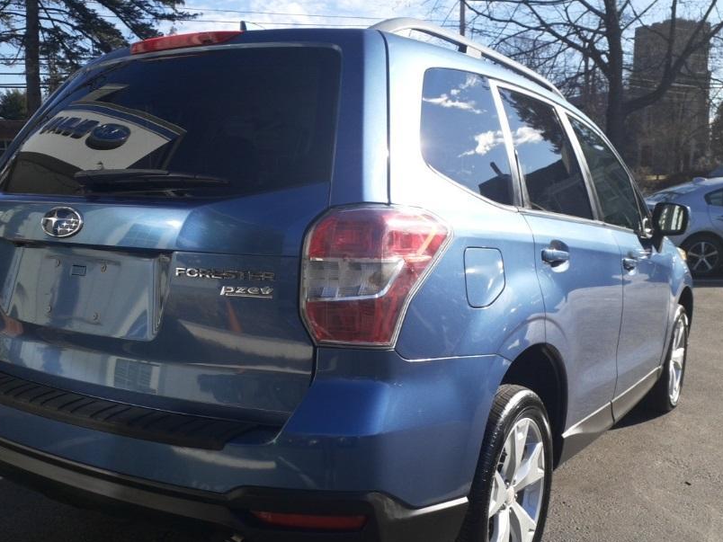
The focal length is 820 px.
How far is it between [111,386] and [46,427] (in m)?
0.22

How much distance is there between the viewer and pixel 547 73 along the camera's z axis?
24.1 metres

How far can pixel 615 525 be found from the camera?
3.44m

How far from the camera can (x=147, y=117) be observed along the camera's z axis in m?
2.59

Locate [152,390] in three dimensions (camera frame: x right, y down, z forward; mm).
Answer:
(-577, 330, 2258)

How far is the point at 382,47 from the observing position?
245cm

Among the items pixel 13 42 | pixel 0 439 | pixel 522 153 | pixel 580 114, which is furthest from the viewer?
pixel 13 42

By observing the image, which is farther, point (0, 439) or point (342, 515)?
point (0, 439)

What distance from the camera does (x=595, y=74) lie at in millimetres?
25176

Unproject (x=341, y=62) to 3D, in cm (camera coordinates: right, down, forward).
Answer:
(-6, -60, 239)

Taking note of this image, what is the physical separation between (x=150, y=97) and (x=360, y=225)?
947 mm

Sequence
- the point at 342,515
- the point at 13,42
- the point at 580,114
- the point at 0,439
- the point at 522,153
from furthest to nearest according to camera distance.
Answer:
the point at 13,42 → the point at 580,114 → the point at 522,153 → the point at 0,439 → the point at 342,515

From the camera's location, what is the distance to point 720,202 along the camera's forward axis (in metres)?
12.2

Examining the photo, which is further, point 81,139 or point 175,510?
point 81,139

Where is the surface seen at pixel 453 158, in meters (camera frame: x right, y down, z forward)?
(0.28, -0.35, 2.56)

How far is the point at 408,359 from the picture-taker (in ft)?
7.02

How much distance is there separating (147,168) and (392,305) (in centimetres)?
86

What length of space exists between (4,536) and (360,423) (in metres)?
1.85

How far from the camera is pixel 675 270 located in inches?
190

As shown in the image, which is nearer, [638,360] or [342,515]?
[342,515]

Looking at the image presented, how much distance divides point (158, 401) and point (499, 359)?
0.99 m

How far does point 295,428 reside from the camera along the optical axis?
80.9 inches

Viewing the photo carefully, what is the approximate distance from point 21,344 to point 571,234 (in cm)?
201
